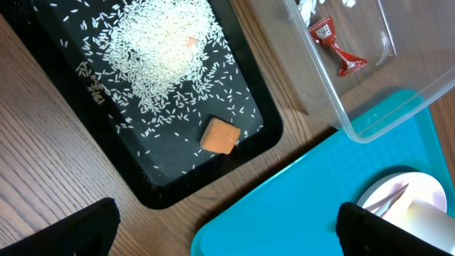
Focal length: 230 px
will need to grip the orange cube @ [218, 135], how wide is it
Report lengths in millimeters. 41 millimeters
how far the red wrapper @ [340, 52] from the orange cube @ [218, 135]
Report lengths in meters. 0.187 meters
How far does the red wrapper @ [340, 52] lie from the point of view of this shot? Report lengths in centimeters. 29.2 centimeters
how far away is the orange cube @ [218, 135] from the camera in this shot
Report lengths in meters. 0.273 meters
